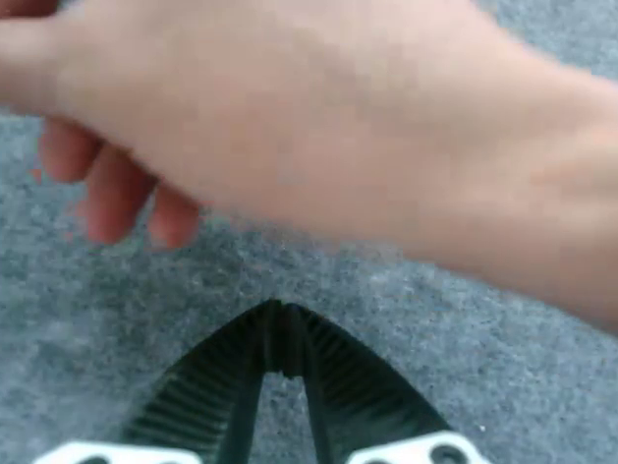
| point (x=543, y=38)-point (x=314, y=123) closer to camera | point (x=314, y=123) |
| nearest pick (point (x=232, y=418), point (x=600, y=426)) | point (x=232, y=418) |
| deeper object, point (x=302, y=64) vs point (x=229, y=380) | point (x=229, y=380) |
